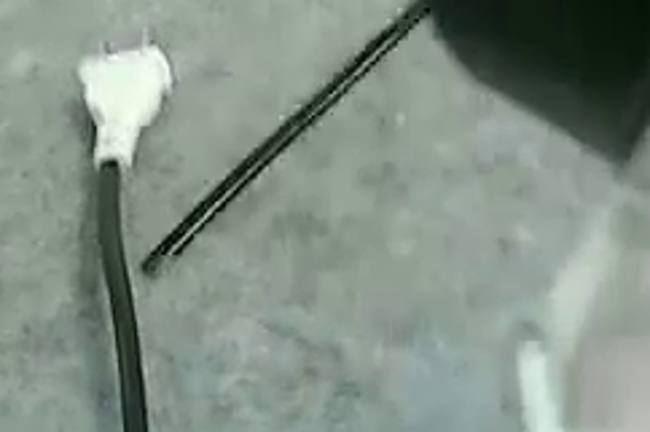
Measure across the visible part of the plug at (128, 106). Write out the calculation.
True size ≈ 2.0 cm
Opposite edges: (88, 114), (165, 99)
Apparent size = √((165 - 88)² + (114 - 99)²) = 78 px
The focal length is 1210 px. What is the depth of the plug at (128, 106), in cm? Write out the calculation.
Distance from the camera = focal length × true size / apparent size = 1210 × 2.0 / 78 = 31.0 cm
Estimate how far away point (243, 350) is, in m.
0.257
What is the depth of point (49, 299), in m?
0.283
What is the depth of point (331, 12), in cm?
32.8
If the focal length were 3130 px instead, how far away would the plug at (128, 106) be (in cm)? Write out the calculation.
Distance from the camera = focal length × true size / apparent size = 3130 × 2.0 / 78 = 80.3 cm
